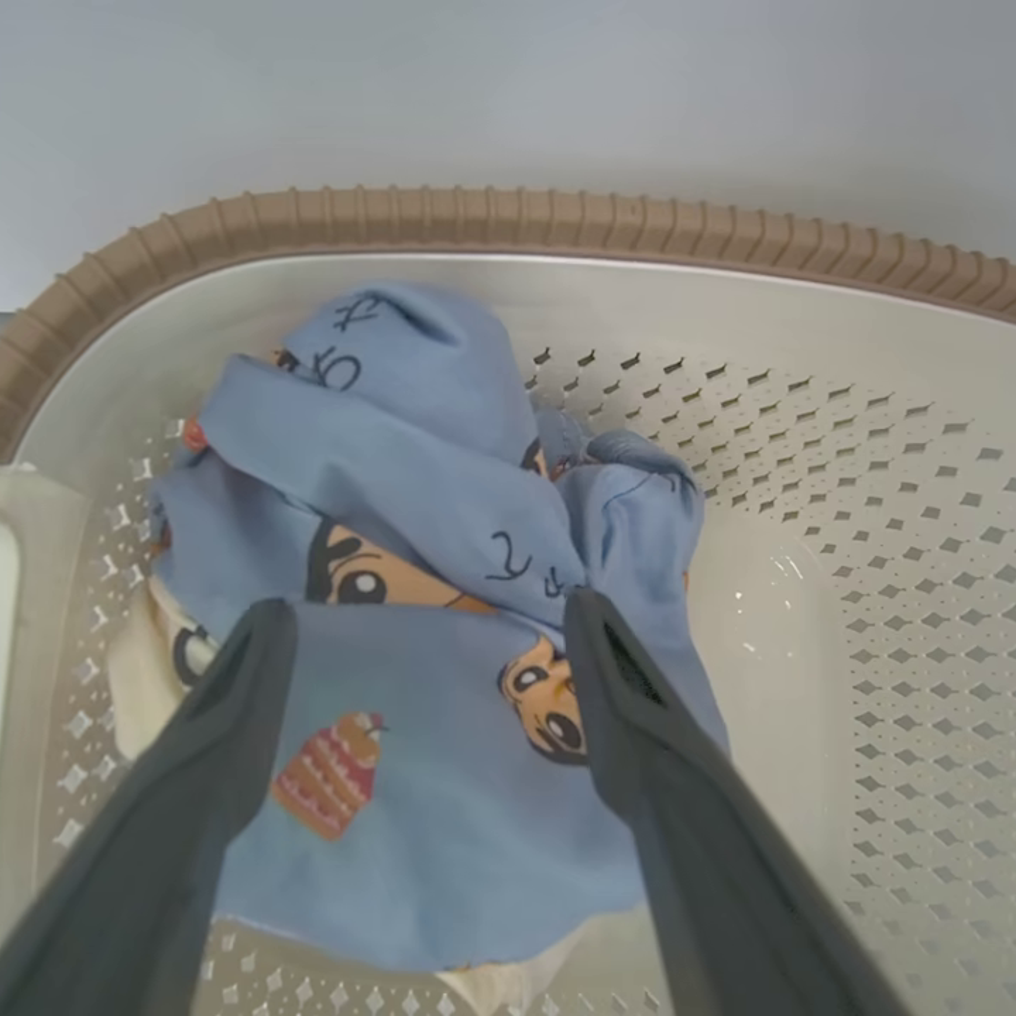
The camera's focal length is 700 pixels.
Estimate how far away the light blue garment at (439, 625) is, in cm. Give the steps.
Actual size ≈ 11.9 cm
Endpoints: (398, 285), (481, 962)
Size in the image = sqrt((481 - 398)^2 + (962 - 285)^2) = 682 px
Distance from the camera = focal length * actual size / size in the image = 700 * 11.9 / 682 = 12.2 cm
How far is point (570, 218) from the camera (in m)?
0.14
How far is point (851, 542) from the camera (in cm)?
25.1
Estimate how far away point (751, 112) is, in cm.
14.5
